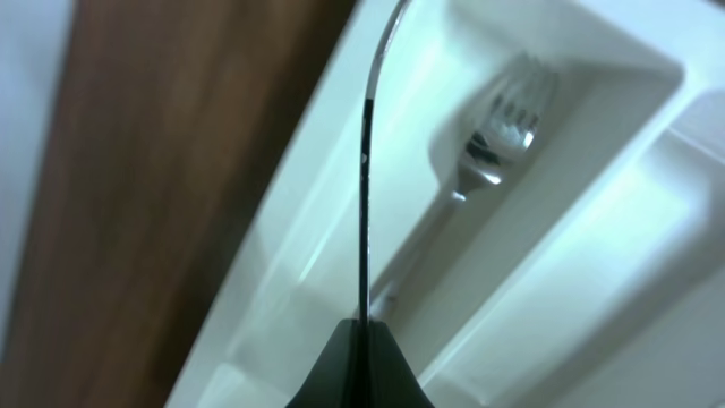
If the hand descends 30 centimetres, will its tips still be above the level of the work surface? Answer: Nope.
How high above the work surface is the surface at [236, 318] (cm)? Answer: Approximately 4.9 centimetres.
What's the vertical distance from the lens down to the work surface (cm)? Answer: Approximately 20.5 centimetres.
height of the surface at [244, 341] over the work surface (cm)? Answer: Approximately 3.7 centimetres.
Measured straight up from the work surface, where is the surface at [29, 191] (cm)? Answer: Approximately 0.0 centimetres.
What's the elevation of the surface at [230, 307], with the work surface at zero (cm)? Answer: Approximately 4.9 centimetres.
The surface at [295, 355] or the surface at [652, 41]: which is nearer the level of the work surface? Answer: The surface at [295, 355].
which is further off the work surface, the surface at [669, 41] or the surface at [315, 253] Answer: The surface at [669, 41].
